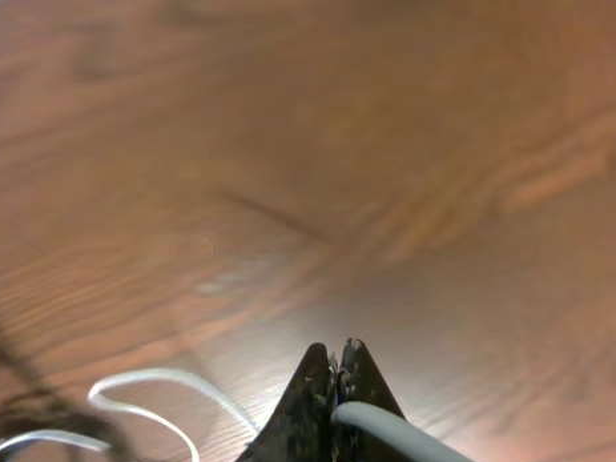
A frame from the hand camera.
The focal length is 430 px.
> how far between the spot at pixel (80, 376) and the spot at pixel (125, 47)
Report lengths in cm.
29.0 centimetres
> how far between the spot at pixel (76, 208) and the spot at pixel (166, 281)
Report lengths in cm.
10.1 centimetres
> how far between the spot at pixel (116, 109) and the spot at pixel (494, 432)
Report lengths in cm.
43.2 centimetres
> Would the spot at pixel (125, 47) be more than 16 centimetres from the camera in this shot? Answer yes or no.
yes
> Give me the range from the camera to the spot at pixel (116, 109). Report lengths in cm.
37.4 centimetres
> Can you tell how far the spot at pixel (166, 281) is from the camera? Report lengths in cm.
38.1 centimetres
> The spot at pixel (76, 208) is how far from the camera? Report lengths in cm.
38.1 centimetres
> Tell me the distance from the camera to the spot at pixel (80, 376). Report lengths in cm.
39.1 centimetres
